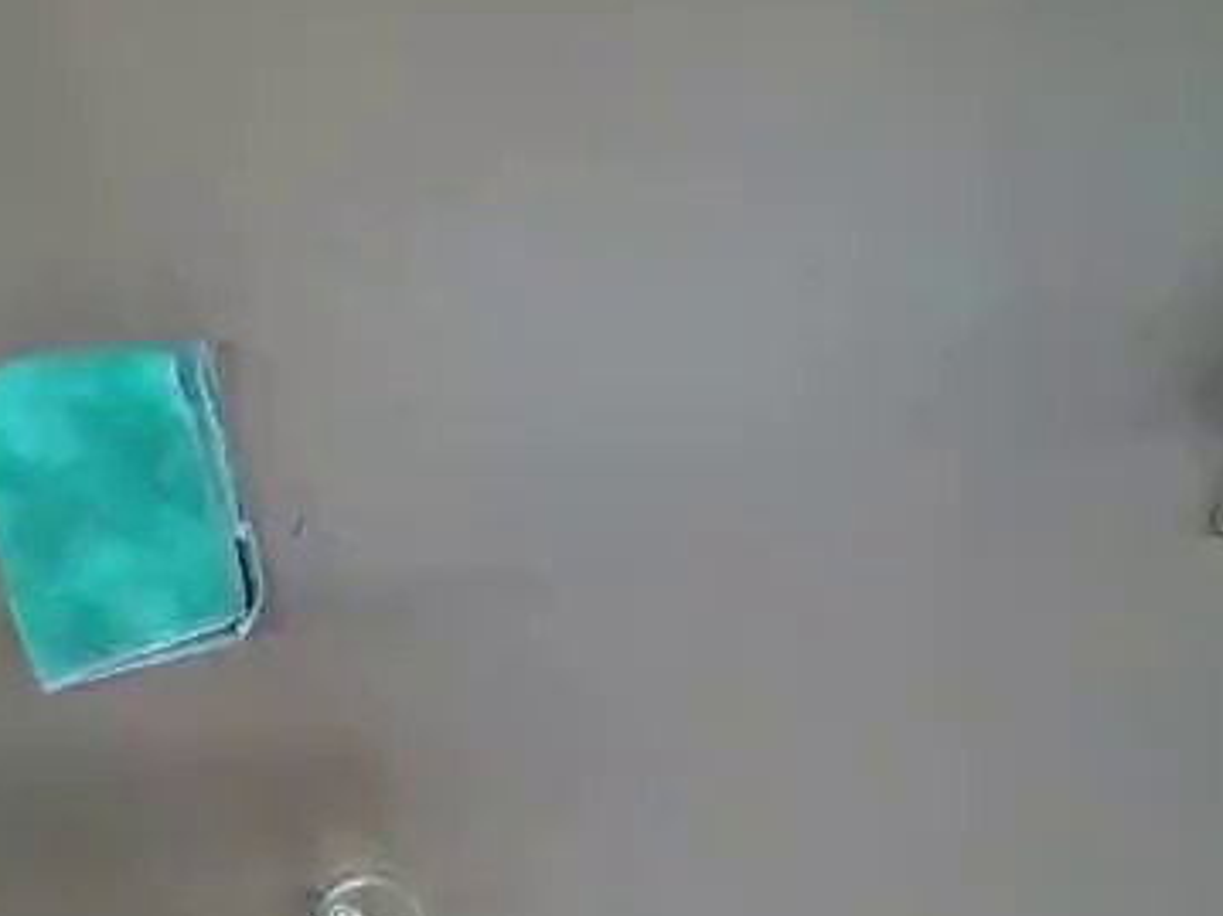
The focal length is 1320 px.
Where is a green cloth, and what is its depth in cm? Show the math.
Location: (93, 447)
Endpoints: (73, 353), (144, 662)
Size in pixels = √((144 − 73)² + (662 − 353)²) = 317 px
True size ≈ 14.5 cm
Distance from the camera = focal length × true size ÷ size in pixels = 1320 × 14.5 ÷ 317 = 60.4 cm
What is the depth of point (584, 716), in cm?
62.9
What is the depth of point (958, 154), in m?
0.604
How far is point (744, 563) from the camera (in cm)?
62.2
